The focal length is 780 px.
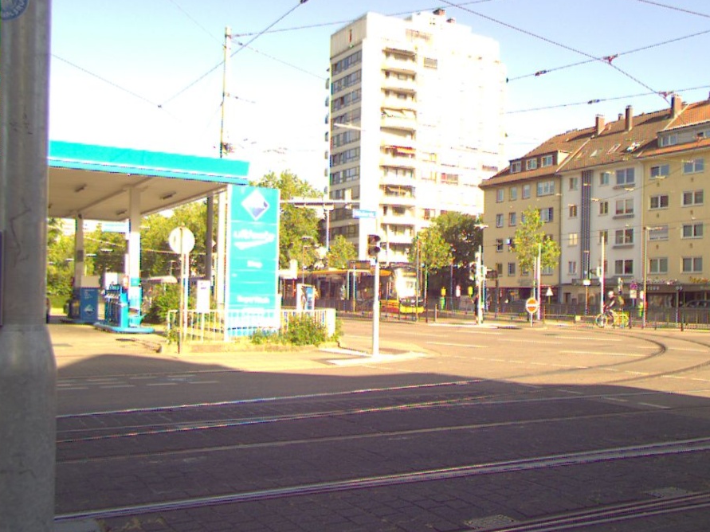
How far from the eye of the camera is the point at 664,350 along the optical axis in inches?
742

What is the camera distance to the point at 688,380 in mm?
12337

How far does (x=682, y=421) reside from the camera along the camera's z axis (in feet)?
27.3

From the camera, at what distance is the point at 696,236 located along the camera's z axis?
67.3 meters

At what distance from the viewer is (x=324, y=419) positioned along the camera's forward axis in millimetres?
8132

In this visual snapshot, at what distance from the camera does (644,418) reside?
8418mm

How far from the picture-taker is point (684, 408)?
30.6 ft

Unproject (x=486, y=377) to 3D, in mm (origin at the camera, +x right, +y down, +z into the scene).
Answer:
(2110, 1739, 12579)

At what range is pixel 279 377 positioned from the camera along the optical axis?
1248 centimetres

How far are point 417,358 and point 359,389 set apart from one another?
6.08m

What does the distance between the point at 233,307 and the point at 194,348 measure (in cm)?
242

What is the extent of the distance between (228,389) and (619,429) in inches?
205

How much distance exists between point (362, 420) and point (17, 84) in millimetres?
6882

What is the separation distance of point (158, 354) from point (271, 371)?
369 centimetres

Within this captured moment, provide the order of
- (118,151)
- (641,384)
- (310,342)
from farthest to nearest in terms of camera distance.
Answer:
(118,151), (310,342), (641,384)

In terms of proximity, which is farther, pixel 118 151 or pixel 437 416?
pixel 118 151

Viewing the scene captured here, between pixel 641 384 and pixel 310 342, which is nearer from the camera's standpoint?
pixel 641 384

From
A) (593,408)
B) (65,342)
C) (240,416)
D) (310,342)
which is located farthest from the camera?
(310,342)

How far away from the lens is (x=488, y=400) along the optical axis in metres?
9.70

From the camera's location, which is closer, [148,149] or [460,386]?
[460,386]

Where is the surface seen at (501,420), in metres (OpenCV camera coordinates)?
(1.56, 1.58, 8.33)

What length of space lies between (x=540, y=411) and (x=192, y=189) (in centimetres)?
2078

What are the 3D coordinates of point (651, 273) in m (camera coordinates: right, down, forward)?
(26.27, 0.70, 69.45)
